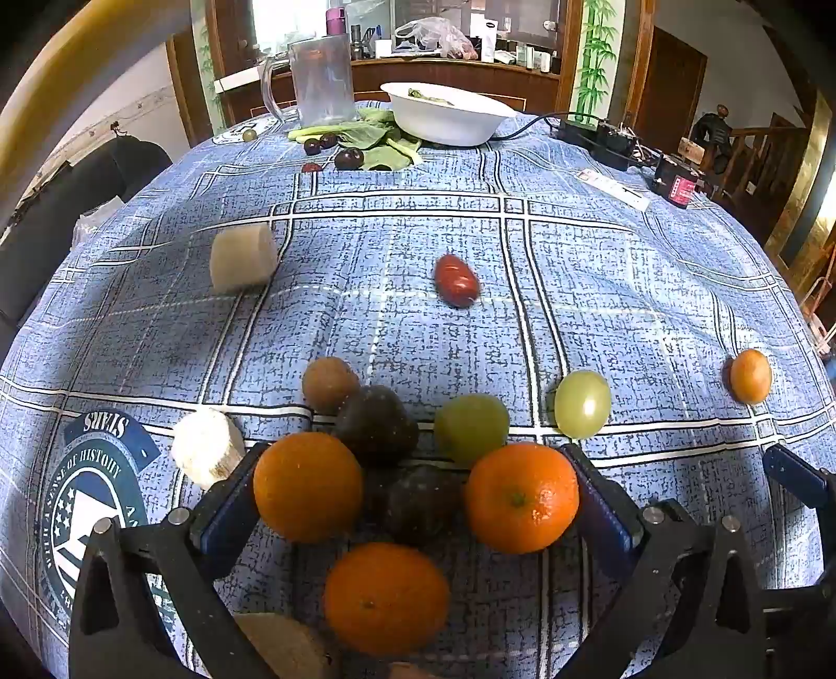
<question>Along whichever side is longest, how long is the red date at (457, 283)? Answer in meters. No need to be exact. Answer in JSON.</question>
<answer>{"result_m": 0.03}</answer>
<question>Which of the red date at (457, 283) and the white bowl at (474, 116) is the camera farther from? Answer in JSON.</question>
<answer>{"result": "white bowl"}</answer>
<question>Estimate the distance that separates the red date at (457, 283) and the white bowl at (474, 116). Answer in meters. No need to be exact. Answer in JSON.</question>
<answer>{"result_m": 0.22}</answer>
